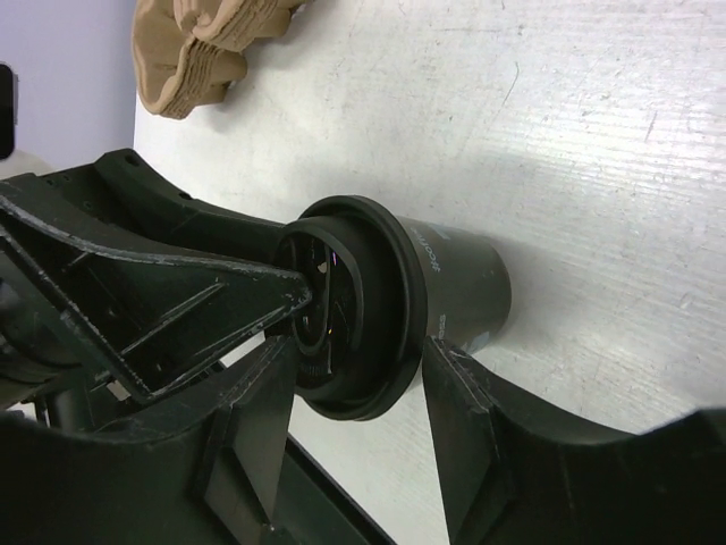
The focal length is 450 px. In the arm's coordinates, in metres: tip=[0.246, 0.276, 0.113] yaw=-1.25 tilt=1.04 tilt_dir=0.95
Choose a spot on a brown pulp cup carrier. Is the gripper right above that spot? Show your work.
Brown pulp cup carrier: at (187, 42)
Spot straight below the gripper: (363, 324)
Error right in the image ≈ -0.233 m
Error up in the image ≈ 0.171 m
Image right, in the arm's axes = (cos(yaw), sin(yaw)) = (cos(-1.25), sin(-1.25)) = (0.315, -0.949)
Image up, in the arm's axes = (-sin(yaw), cos(yaw)) = (0.949, 0.315)
Move = error right · image right + error up · image up = -0.233 · (0.315, -0.949) + 0.171 · (0.949, 0.315) = (0.089, 0.275) m
New position = tip + move = (0.246, 0.276) + (0.089, 0.275) = (0.335, 0.551) m
Distance to move = √(0.089² + 0.275²) = 0.289 m
Lined up (within 0.02 m)? 0.289 ≥ 0.02, so no
